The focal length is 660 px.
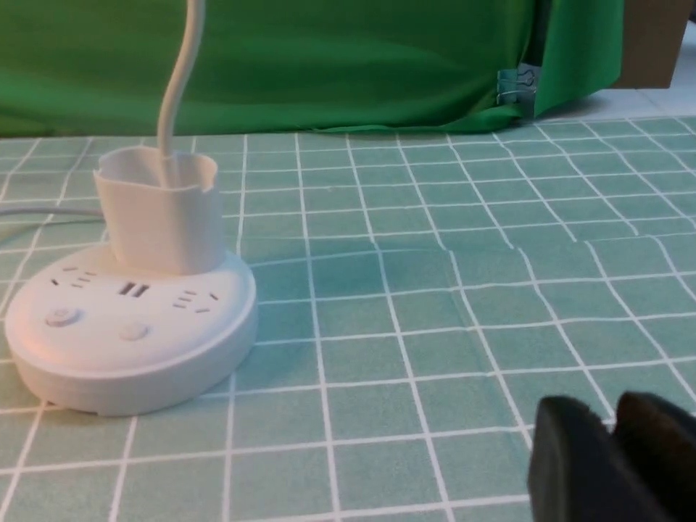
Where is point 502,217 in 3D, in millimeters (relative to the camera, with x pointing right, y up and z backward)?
(117, 33, -499)

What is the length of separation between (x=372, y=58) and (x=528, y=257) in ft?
0.847

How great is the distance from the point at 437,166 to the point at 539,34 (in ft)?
0.580

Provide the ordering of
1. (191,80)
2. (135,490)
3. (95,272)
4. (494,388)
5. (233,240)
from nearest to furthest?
1. (135,490)
2. (494,388)
3. (95,272)
4. (233,240)
5. (191,80)

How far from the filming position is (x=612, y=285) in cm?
42.6

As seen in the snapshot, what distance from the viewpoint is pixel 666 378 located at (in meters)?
0.355

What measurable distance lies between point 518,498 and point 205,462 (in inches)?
5.61

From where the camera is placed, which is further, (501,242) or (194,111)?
(194,111)

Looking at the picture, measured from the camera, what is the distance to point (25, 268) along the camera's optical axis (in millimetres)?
435

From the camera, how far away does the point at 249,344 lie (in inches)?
14.47

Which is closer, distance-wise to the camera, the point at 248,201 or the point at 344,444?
the point at 344,444

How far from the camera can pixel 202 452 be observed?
310mm

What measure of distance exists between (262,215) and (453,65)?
0.821 ft

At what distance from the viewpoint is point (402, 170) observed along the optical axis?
563 mm

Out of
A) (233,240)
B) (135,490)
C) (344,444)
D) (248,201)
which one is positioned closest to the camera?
(135,490)

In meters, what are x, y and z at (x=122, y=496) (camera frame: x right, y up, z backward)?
(-0.099, -0.104, -0.290)

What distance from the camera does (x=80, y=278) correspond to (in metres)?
0.375

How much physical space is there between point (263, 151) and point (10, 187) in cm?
20.8

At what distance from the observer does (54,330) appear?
0.337 meters

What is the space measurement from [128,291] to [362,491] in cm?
17.1

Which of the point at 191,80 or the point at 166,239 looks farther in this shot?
the point at 191,80

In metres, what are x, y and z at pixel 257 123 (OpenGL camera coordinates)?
(-0.085, 0.129, -0.620)

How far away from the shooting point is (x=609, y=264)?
44.5 centimetres
